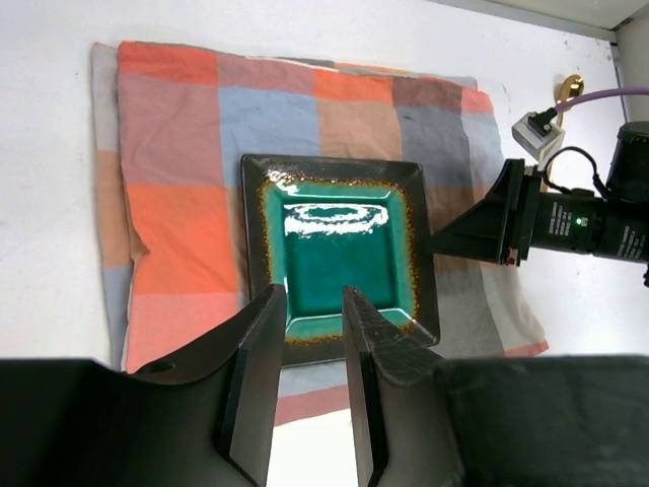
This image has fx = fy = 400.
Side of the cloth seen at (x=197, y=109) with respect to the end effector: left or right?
My answer: left.
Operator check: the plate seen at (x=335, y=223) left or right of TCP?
The plate seen at (x=335, y=223)? right.
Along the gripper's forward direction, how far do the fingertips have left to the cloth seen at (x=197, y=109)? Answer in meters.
0.262 meters or so.
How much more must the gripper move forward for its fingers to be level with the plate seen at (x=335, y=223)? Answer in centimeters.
Around 20.5 centimeters forward.
